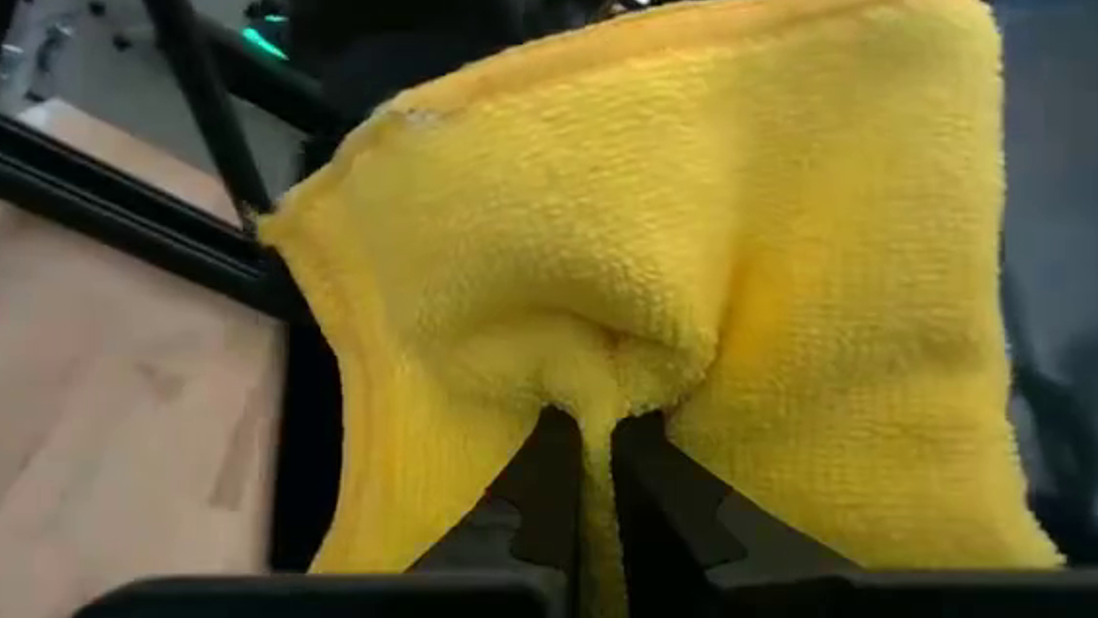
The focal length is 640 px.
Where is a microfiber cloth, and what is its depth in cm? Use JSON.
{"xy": [696, 292], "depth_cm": 9.6}
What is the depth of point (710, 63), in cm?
9.5
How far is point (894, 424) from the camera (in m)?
0.09
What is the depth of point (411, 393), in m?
0.11
